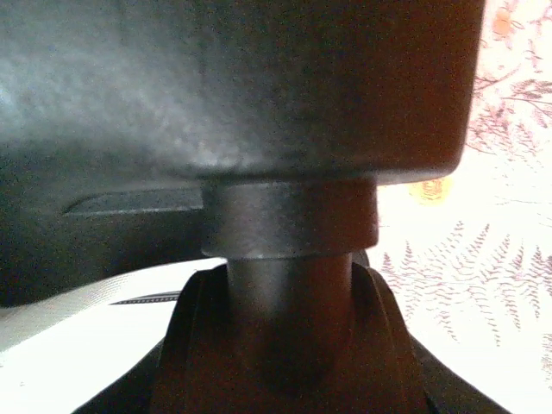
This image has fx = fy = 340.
Let me know the depth of the black wheel stem located at x=289, y=263. Report lengths in inches. Answer: 2.3 inches.
The point at x=523, y=195 is how far from the camera, in inches? Answer: 10.1 inches.
Let me know the depth of the point at x=299, y=183. Report lengths in inches. Answer: 2.1 inches.
